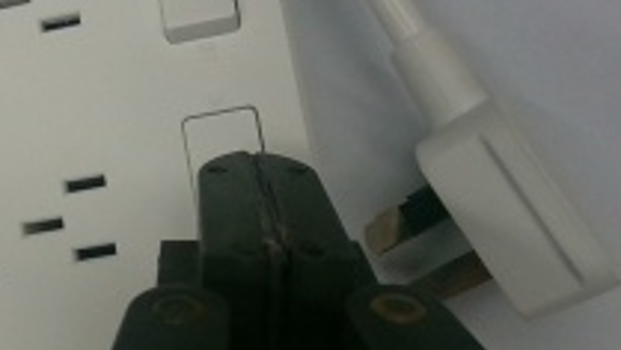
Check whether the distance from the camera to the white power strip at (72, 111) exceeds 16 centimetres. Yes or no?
no
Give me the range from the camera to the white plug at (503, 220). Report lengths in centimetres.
10.9 centimetres
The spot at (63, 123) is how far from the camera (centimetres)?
11.4 centimetres
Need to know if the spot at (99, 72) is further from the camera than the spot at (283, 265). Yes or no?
yes
